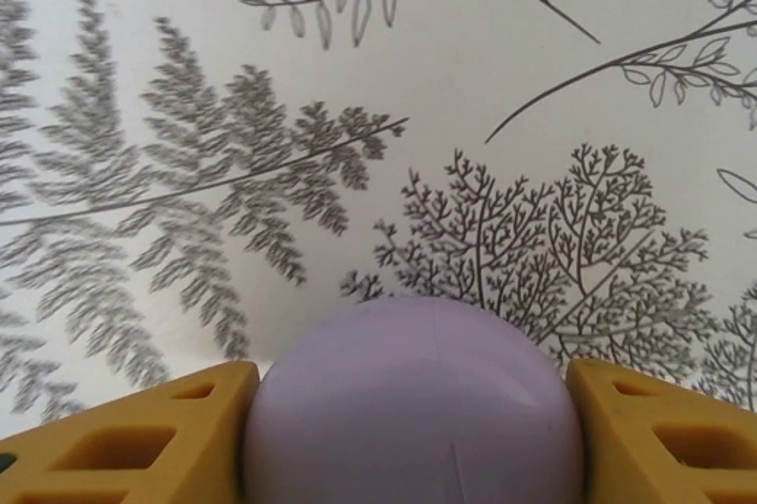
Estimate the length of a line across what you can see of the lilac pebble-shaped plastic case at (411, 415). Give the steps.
Real size ≈ 4.4 cm
Opposite edges: (250, 415), (575, 415)
Size in the image = 575 - 250 = 325 px
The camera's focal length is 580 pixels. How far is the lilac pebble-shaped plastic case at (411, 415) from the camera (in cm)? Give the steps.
Depth = focal length × real size / size in the image = 580 × 4.4 / 325 = 7.9 cm
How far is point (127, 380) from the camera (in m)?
0.106
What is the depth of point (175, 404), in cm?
7.6
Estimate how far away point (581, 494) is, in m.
0.080
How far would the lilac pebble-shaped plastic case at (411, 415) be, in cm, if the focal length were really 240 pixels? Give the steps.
Depth = focal length × real size / size in the image = 240 × 4.4 / 325 = 3.2 cm
